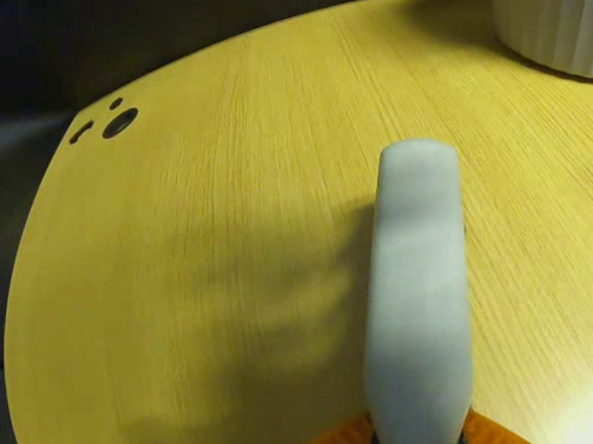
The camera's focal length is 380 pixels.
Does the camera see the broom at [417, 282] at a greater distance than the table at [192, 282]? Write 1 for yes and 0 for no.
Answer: 0
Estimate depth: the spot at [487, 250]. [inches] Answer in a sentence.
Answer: The depth of the spot at [487, 250] is 7.0 in.
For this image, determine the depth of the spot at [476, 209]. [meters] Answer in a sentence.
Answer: Looking through the camera, the spot at [476, 209] is about 0.194 m away.
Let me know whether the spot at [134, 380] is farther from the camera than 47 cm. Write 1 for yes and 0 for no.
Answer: 0
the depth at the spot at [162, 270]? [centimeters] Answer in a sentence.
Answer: Looking through the camera, the spot at [162, 270] is about 25.0 cm away.
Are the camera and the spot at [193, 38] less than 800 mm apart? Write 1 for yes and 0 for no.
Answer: 1
